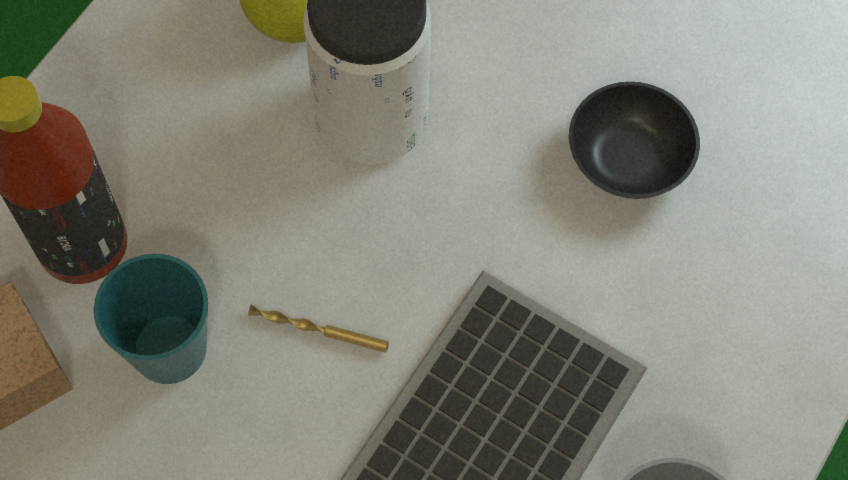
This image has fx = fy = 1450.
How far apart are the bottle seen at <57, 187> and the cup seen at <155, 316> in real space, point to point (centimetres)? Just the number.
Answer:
14.4
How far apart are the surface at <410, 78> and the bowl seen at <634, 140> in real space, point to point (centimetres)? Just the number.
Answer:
19.4
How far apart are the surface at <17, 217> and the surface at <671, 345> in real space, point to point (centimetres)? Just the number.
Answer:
44.2
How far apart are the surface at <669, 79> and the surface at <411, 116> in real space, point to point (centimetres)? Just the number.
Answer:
20.9
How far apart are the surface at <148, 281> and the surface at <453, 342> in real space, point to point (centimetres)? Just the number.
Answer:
20.6
